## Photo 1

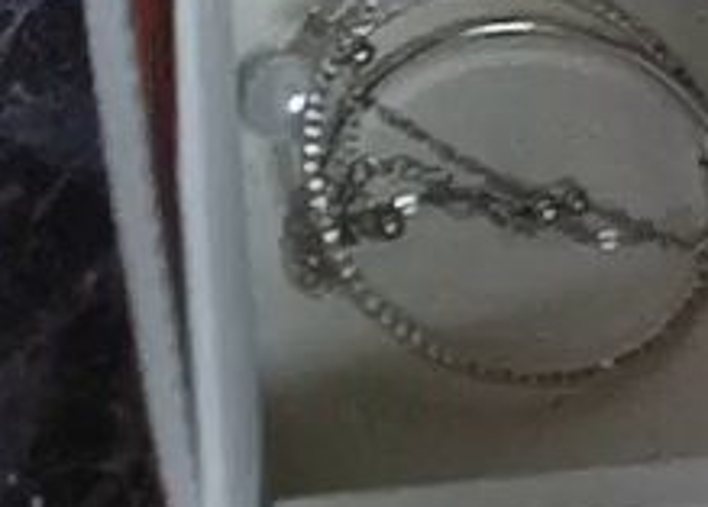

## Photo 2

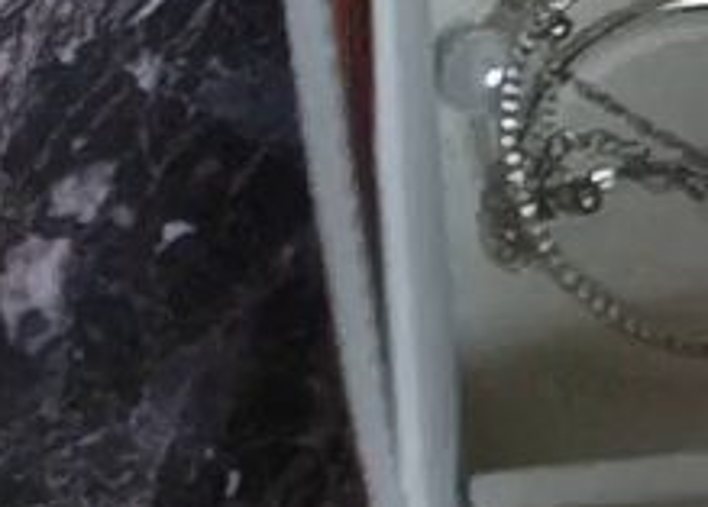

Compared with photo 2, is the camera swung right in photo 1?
yes

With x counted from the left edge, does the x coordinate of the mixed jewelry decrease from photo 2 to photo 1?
yes

